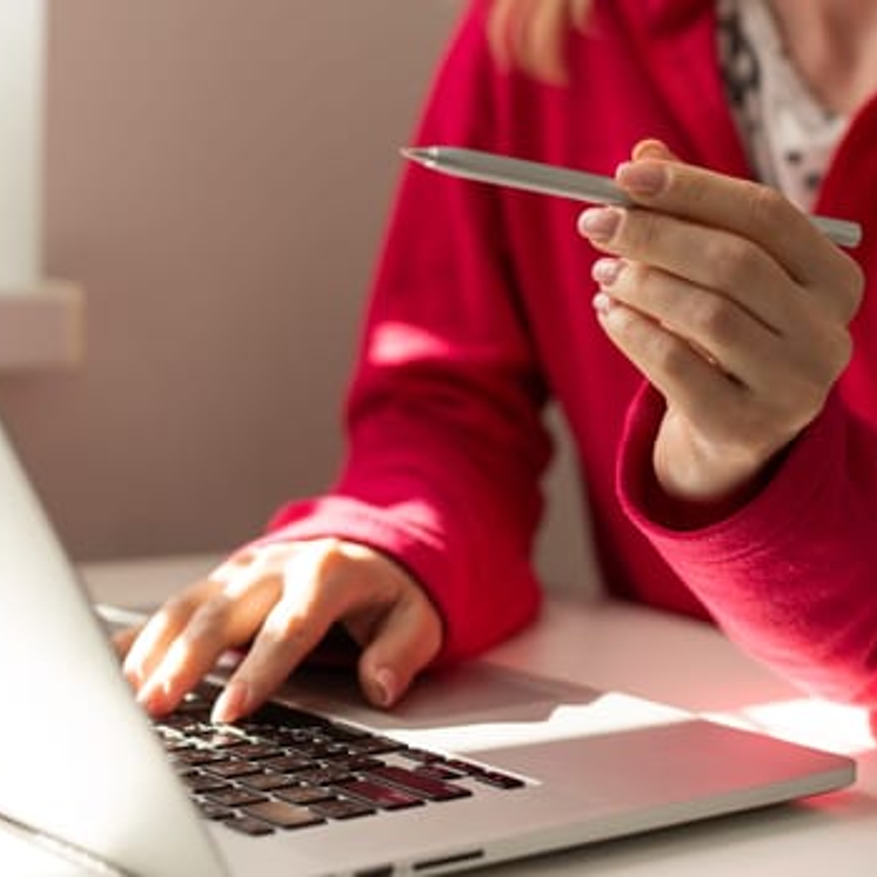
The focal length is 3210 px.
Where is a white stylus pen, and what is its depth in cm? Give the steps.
Pixel: (562, 181)
Endpoints: (402, 151), (858, 236)
Span in the image = √((858 - 402)² + (236 - 151)²) = 464 px
True span ≈ 15.5 cm
Distance from the camera = focal length × true span / span in the image = 3210 × 15.5 / 464 = 107.2 cm
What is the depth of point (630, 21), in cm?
160.7
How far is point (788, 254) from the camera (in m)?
1.128
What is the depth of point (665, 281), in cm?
112.0
